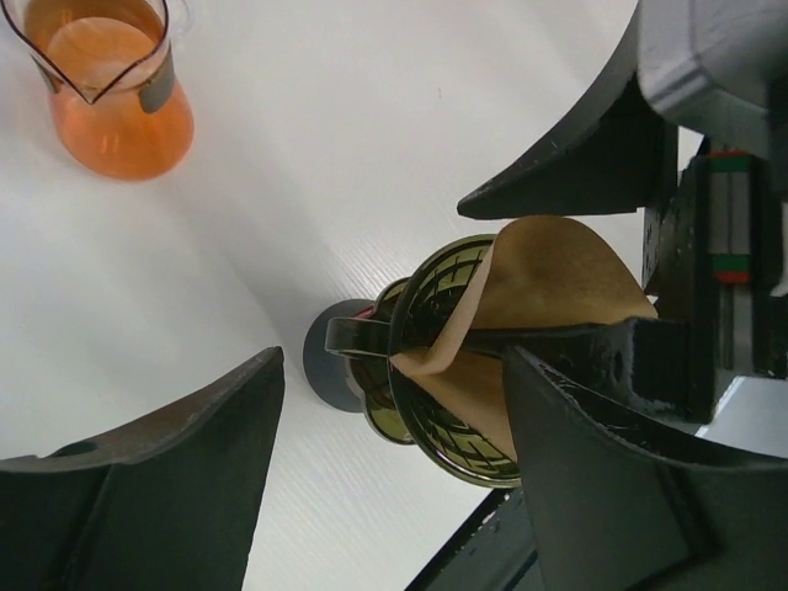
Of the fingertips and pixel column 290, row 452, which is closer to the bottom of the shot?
pixel column 290, row 452
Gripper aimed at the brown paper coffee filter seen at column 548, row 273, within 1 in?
no
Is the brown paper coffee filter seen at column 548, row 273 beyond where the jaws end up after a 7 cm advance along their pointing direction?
no
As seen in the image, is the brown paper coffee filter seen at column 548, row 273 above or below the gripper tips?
above
